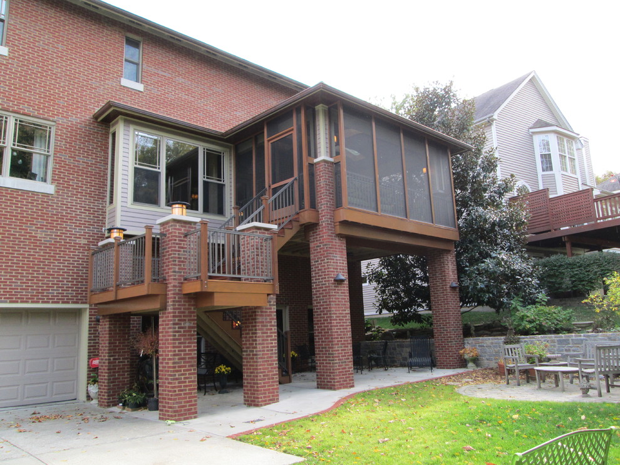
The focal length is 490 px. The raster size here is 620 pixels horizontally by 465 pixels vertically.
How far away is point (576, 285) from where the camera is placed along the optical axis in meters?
16.4

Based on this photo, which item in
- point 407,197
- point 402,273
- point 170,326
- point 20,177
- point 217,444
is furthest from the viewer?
point 402,273

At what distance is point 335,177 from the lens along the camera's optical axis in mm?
11773

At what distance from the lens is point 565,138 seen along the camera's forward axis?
25.0 m

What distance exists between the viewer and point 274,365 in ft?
31.6

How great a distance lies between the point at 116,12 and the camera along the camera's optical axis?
13.1m

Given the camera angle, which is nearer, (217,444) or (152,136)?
(217,444)

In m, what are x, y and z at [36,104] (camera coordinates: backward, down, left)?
(-11.61, -3.01, 6.46)

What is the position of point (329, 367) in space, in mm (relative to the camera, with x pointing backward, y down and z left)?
(-11008, 3017, -441)

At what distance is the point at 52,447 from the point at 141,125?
7.87 metres

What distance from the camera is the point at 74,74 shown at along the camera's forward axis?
12.4 meters

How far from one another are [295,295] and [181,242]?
279 inches

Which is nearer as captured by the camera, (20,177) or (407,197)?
(20,177)

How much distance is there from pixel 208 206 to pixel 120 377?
508 cm

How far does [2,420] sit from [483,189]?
588 inches

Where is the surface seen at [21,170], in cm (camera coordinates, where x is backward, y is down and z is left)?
(-1125, -141, 659)

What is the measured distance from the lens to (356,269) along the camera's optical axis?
17719mm

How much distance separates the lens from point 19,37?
11648 mm

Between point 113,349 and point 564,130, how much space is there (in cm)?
2326

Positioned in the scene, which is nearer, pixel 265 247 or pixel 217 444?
pixel 217 444

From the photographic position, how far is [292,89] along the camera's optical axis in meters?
17.5

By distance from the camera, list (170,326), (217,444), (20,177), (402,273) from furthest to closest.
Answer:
(402,273)
(20,177)
(170,326)
(217,444)

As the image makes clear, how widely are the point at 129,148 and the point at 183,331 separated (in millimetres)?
5498
